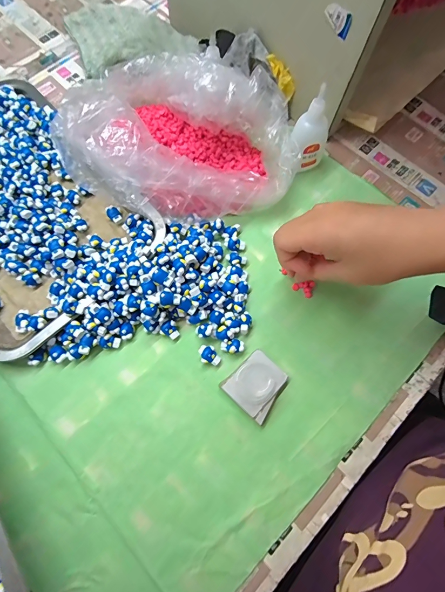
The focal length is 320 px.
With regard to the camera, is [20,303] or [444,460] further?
[20,303]

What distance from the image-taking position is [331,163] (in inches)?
14.82

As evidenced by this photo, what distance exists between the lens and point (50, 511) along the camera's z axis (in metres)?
0.260

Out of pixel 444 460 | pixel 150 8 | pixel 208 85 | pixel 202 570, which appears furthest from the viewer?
pixel 150 8

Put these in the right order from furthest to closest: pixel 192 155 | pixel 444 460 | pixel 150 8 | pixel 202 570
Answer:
pixel 150 8 > pixel 192 155 > pixel 202 570 > pixel 444 460

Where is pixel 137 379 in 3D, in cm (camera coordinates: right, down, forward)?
(-8.0, 7.8, 29.5)

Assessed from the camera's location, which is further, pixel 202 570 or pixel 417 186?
pixel 417 186

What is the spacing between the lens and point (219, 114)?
315 mm

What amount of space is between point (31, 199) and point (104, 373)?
0.198 metres

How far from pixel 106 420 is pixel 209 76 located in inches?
13.07

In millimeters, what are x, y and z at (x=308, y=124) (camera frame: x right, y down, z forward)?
(88, -176, 324)

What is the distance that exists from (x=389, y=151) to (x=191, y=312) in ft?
1.029

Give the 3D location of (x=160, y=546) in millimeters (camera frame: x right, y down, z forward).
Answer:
(-50, 202, 255)

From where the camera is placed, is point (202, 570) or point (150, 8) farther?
point (150, 8)

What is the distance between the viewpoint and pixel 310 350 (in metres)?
0.308

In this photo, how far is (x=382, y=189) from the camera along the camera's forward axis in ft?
1.199

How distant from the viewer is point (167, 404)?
0.288 meters

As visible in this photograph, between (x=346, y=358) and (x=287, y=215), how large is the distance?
0.167m

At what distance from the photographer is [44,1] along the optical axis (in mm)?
465

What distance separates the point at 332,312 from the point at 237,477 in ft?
0.581

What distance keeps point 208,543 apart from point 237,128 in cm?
42.0

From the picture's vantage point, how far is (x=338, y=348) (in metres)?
0.310

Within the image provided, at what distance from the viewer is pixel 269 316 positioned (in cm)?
31.6
